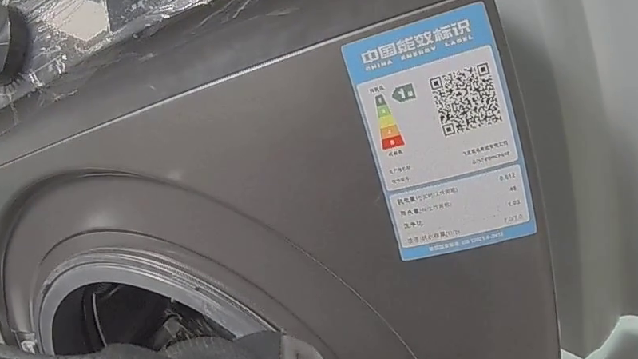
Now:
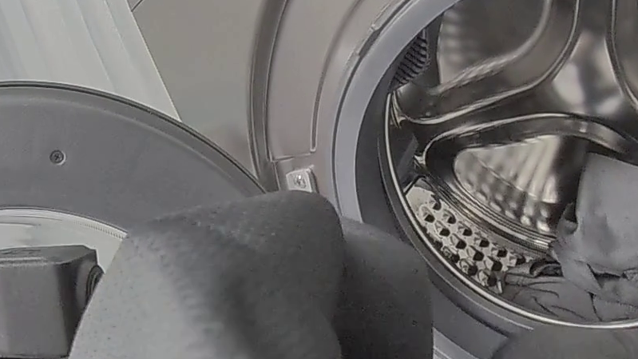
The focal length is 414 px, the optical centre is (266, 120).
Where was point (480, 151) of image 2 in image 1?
hidden
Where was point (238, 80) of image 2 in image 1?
out of view
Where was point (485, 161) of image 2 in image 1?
hidden
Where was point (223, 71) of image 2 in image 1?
out of view
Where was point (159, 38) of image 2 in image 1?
out of view
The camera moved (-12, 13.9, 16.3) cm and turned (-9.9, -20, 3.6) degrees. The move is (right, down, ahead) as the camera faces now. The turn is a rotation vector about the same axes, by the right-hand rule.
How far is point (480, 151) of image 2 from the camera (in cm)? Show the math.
In image 1: hidden, so can't triangulate
Estimated depth ≈ 51.8 cm
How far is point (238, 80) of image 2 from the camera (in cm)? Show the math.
In image 1: out of view, so can't triangulate
Estimated depth ≈ 31.8 cm
